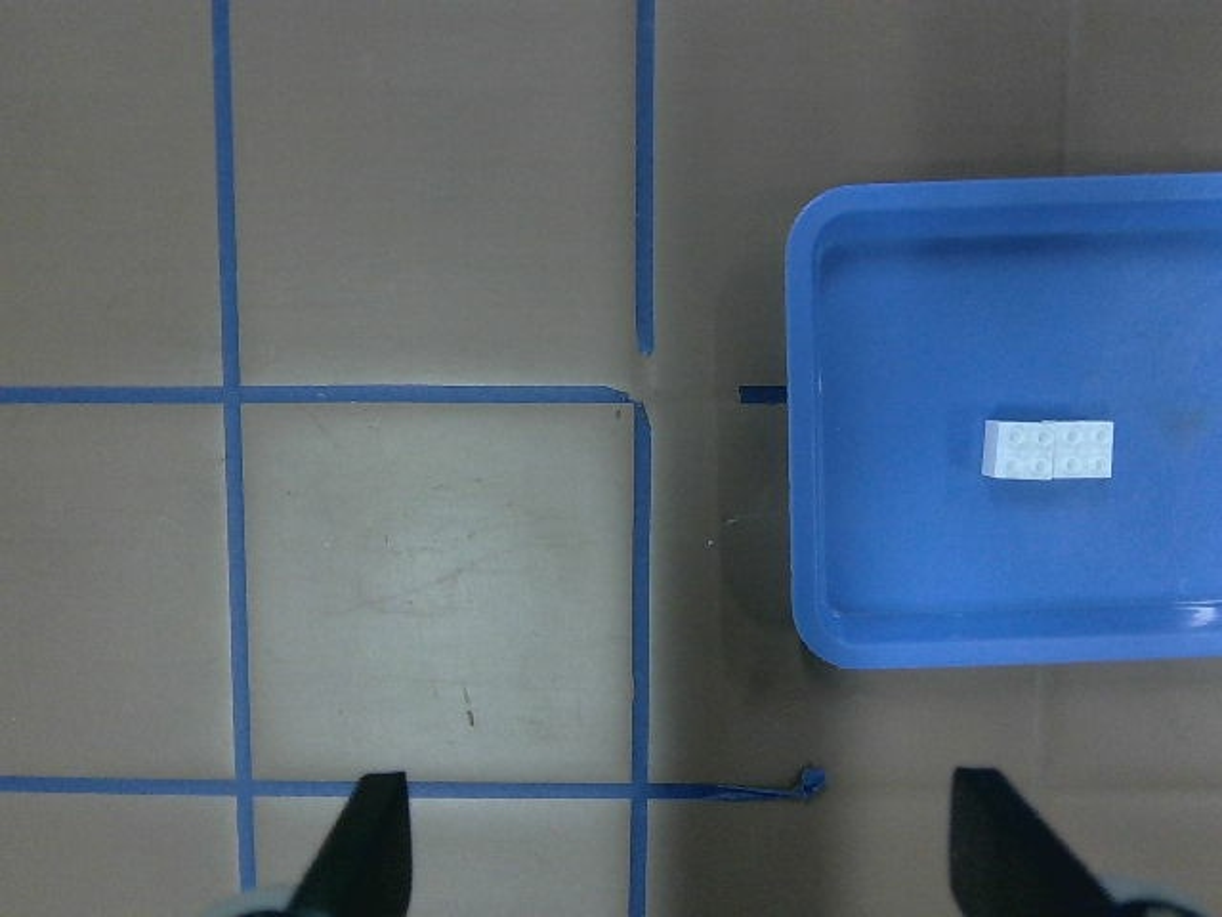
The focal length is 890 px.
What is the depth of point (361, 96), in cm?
50.3
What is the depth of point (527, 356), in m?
0.515
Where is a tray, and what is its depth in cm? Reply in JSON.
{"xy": [951, 306], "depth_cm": 50.9}
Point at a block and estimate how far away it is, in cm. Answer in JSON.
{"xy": [1020, 447], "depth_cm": 49.7}
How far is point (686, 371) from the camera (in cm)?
51.5
